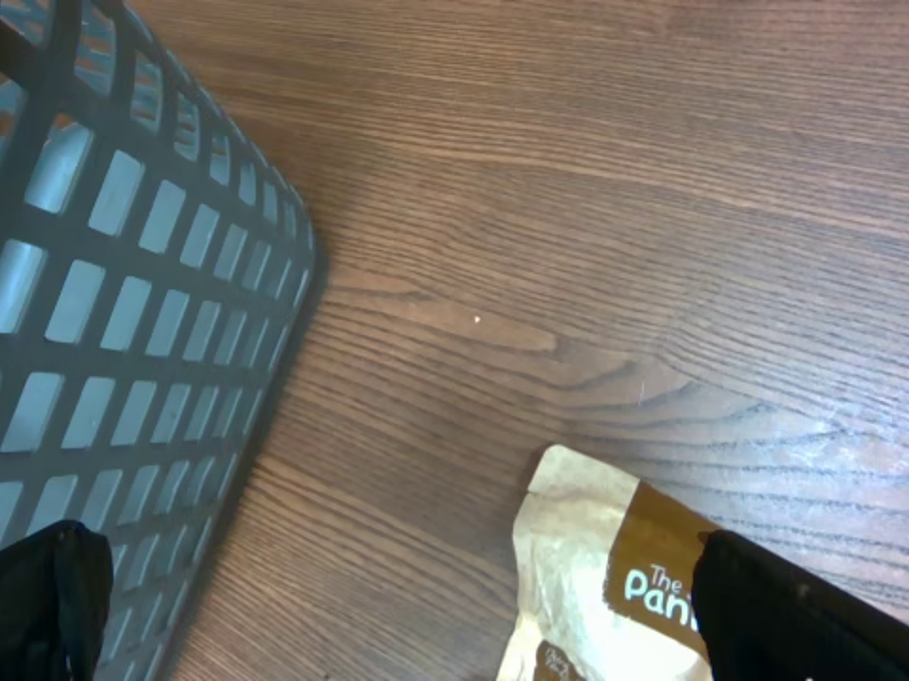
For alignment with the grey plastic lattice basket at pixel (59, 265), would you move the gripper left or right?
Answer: left
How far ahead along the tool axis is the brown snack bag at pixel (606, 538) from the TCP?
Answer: about 12.7 cm
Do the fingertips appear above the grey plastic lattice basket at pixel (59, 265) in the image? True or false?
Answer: false
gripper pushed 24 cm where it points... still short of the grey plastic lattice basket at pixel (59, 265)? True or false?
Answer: false
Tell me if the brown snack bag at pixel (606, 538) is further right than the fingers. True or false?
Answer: true
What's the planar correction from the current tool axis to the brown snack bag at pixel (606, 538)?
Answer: right: 9.1 cm, down: 11.8 cm
